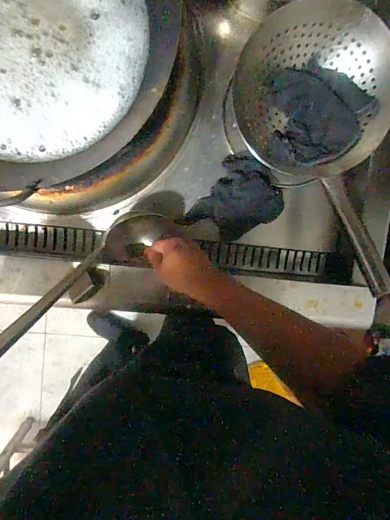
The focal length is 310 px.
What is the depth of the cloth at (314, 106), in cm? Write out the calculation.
Edges: (267, 104), (376, 104)
True span ≈ 18.3 cm
Span in pixels = 376 - 267 = 109 px
Depth = focal length · true span / span in pixels = 310 · 18.3 / 109 = 52.0 cm
